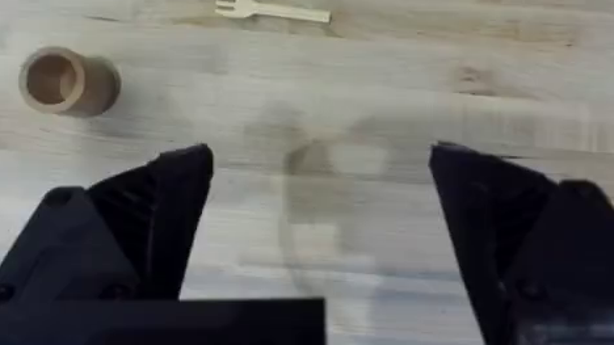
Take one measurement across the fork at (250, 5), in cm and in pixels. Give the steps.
Real span ~ 9.8 cm
Edge pixels: (215, 4), (315, 9)
Span in the image = sqrt((315 - 215)**2 + (9 - 4)**2) = 100 px
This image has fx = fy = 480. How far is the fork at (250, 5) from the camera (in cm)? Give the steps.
Depth = focal length * real span / span in the image = 480 * 9.8 / 100 = 47.0 cm
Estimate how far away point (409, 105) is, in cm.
47.3
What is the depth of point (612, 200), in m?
0.469
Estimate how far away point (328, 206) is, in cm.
46.6
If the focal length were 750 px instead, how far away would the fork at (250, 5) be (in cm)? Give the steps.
Depth = focal length * real span / span in the image = 750 * 9.8 / 100 = 73.5 cm
